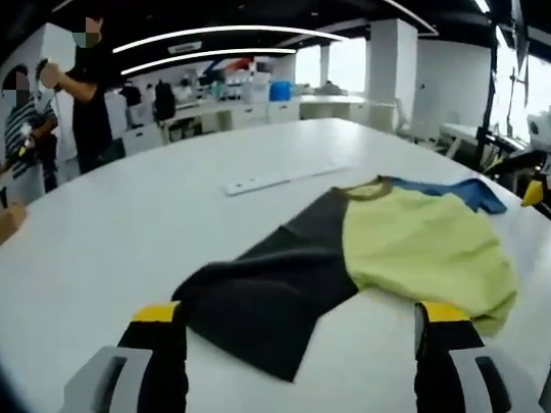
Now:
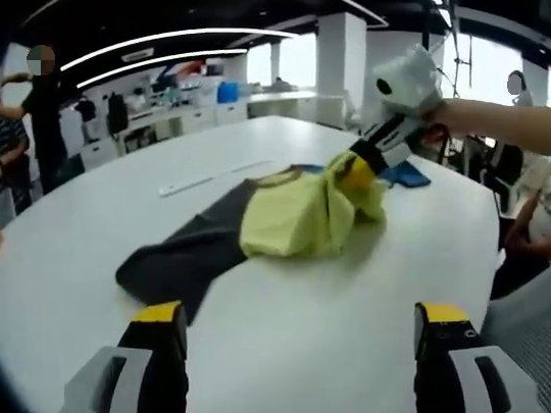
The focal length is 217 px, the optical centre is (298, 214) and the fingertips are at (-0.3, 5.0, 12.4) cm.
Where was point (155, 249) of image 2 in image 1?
[230, 270]
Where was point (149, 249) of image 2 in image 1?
[221, 269]
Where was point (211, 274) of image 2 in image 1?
[316, 312]
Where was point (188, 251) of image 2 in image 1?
[276, 277]
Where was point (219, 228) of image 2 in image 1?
[315, 249]
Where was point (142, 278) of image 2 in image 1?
[215, 313]
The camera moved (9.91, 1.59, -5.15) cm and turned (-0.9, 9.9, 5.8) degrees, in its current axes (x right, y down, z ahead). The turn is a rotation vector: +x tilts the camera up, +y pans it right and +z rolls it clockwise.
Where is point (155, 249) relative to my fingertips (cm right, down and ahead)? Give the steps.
Same point in image 1: (230, 270)
Lens distortion: too large to triangulate
Depth: about 25.6 cm
Right of the camera: about -20.2 cm
Down from the camera: about 4.9 cm
From the fingertips = (right, down, depth) - fingertips = (-20.2, 4.9, 25.6) - (-0.3, 5.0, 12.4) = (-19.9, -0.1, 13.2) cm
Would closing now pinch that exact spot? no
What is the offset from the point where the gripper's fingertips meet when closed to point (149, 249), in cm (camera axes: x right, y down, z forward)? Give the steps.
Same point in image 1: (221, 269)
Lens distortion: too large to triangulate
Depth: about 25.3 cm
Right of the camera: about -21.2 cm
Down from the camera: about 5.0 cm
From the fingertips = (right, down, depth) - fingertips = (-21.2, 5.0, 25.3) - (-0.3, 5.0, 12.4) = (-20.9, 0.0, 12.9) cm
Would closing now pinch that exact spot? no
